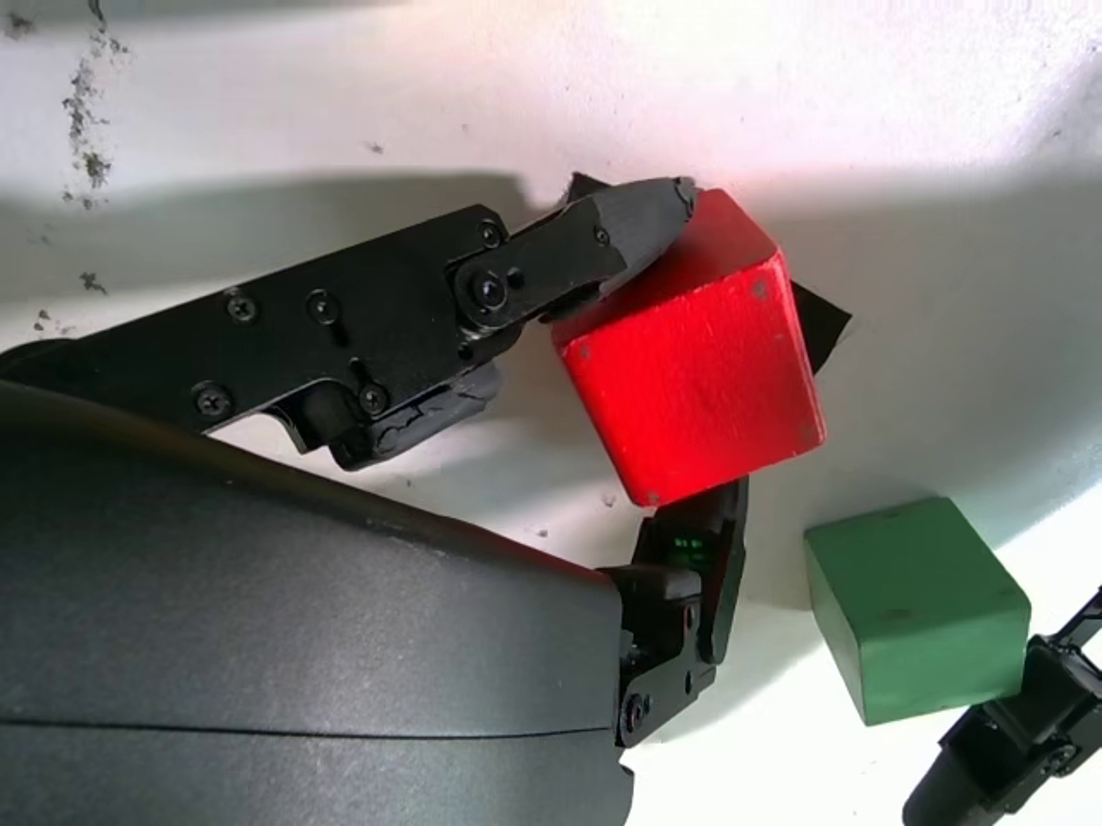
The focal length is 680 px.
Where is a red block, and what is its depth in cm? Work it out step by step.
Location: (691, 370)
Edges: (586, 404), (793, 303)
Span in the image = sqrt((793 - 586)**2 + (404 - 303)**2) = 230 px
Actual span ~ 4.4 cm
Distance from the camera = focal length * actual span / span in the image = 680 * 4.4 / 230 = 13.0 cm
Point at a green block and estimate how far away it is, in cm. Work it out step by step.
Location: (920, 611)
Edges: (897, 507), (945, 708)
Span in the image = sqrt((945 - 897)**2 + (708 - 507)**2) = 207 px
Actual span ~ 6.1 cm
Distance from the camera = focal length * actual span / span in the image = 680 * 6.1 / 207 = 20.0 cm
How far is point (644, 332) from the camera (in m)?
0.127
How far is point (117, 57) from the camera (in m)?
0.140
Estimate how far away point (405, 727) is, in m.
0.064
